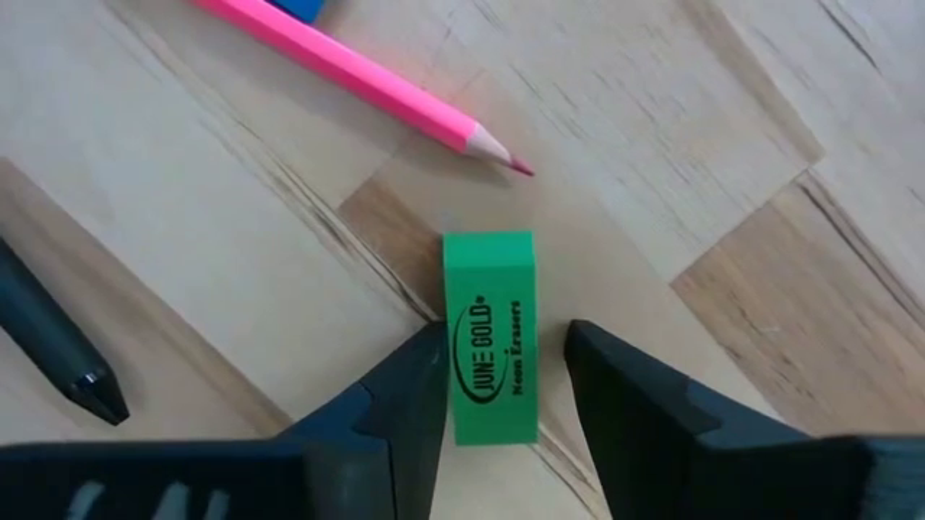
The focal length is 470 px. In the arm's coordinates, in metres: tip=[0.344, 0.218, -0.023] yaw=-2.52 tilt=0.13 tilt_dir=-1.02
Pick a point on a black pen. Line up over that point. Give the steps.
Black pen: at (36, 324)
Where the gripper would land: (517, 340)
Gap right in the picture ≈ -0.086 m
Gap up in the picture ≈ 0.014 m
Picture right, in the arm's axes = (cos(yaw), sin(yaw)) = (cos(-2.52), sin(-2.52)) = (-0.813, -0.582)
Picture up, in the arm's axes = (-sin(yaw), cos(yaw)) = (0.582, -0.813)
Move = gap right × picture right + gap up × picture up = -0.086 × (-0.813, -0.582) + 0.014 × (0.582, -0.813) = (0.078, 0.039) m
New position = tip + move = (0.344, 0.218) + (0.078, 0.039) = (0.422, 0.257) m
Distance to move = √(0.078² + 0.039²) = 0.087 m
Lined up before the move (within 0.02 m)? 0.087 ≥ 0.02, so no
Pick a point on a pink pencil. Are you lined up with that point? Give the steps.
Pink pencil: at (270, 26)
Where the gripper would land: (517, 340)
Gap right in the picture ≈ -0.042 m
Gap up in the picture ≈ 0.062 m
Picture right, in the arm's axes = (cos(yaw), sin(yaw)) = (cos(-2.52), sin(-2.52)) = (-0.813, -0.582)
Picture up, in the arm's axes = (-sin(yaw), cos(yaw)) = (0.582, -0.813)
Move = gap right × picture right + gap up × picture up = -0.042 × (-0.813, -0.582) + 0.062 × (0.582, -0.813) = (0.070, -0.026) m
New position = tip + move = (0.344, 0.218) + (0.070, -0.026) = (0.414, 0.192) m
Distance to move = √(0.070² + (-0.026)²) = 0.075 m
Lined up (within 0.02 m)? 0.075 ≥ 0.02, so no
